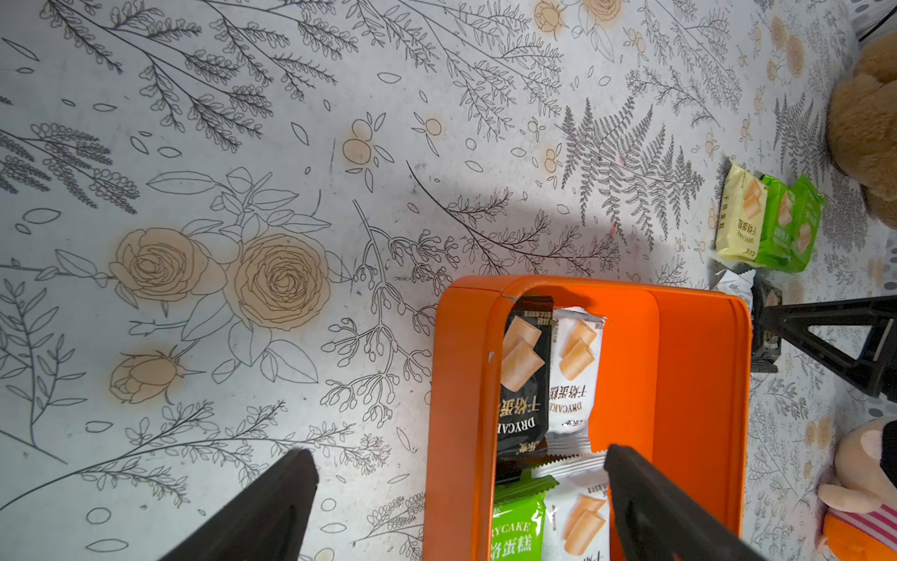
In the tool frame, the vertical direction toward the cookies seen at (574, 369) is down.
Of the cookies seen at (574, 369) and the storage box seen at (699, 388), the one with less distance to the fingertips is the cookies.
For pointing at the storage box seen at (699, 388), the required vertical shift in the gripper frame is down.
